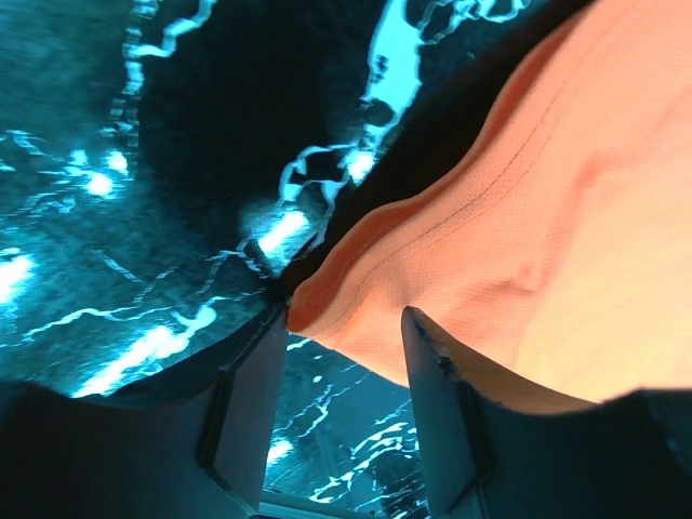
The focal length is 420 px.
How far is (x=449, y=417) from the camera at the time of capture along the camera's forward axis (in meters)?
0.082

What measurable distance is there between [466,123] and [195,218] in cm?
8.3

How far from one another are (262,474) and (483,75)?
0.126 m

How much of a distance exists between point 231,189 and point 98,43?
4.3cm

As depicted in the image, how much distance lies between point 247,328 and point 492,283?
96 mm

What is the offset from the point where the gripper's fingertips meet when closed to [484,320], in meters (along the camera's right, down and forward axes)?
(0.059, 0.004, 0.026)

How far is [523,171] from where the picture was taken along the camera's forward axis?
13.4 cm

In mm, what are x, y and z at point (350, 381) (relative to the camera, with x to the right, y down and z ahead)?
(1, 54, 192)

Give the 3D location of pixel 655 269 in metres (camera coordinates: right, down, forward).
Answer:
(0.149, 0.003, 0.202)

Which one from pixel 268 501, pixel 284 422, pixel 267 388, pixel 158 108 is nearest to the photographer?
pixel 158 108

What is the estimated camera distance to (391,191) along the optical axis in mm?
132

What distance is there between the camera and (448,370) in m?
0.089

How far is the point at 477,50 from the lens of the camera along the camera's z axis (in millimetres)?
111

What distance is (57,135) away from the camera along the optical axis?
94mm

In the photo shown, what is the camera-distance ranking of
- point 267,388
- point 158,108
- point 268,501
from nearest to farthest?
point 158,108 < point 267,388 < point 268,501

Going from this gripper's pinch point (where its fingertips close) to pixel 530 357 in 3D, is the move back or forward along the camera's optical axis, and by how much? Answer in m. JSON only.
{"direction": "forward", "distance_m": 0.061}

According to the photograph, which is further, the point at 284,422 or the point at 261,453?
the point at 284,422

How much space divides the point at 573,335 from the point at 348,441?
0.130 meters

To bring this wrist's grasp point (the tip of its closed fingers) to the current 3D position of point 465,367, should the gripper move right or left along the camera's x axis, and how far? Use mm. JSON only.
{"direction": "right", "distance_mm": 28}

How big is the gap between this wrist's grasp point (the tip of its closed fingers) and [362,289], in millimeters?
14

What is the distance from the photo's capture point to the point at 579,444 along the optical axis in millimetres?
43

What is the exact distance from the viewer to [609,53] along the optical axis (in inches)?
4.74

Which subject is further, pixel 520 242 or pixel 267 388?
pixel 520 242

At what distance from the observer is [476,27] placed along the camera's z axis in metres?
0.107

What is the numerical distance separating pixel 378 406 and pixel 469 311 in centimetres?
7.7

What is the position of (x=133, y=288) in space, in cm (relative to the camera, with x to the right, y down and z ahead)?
(-6.4, 0.7, 12.6)
